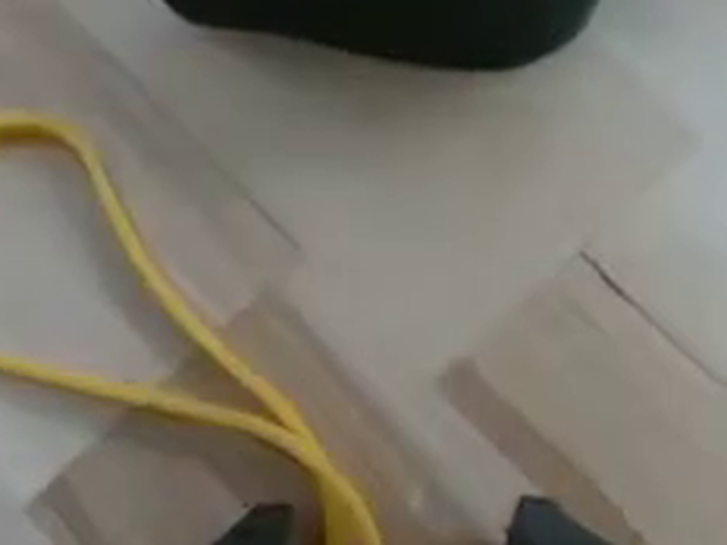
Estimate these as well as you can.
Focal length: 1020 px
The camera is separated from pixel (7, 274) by 4.7 inches.
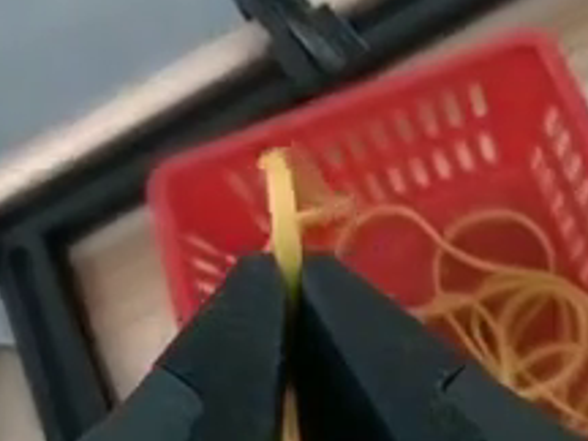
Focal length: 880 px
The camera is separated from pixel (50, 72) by 55.5 inches.
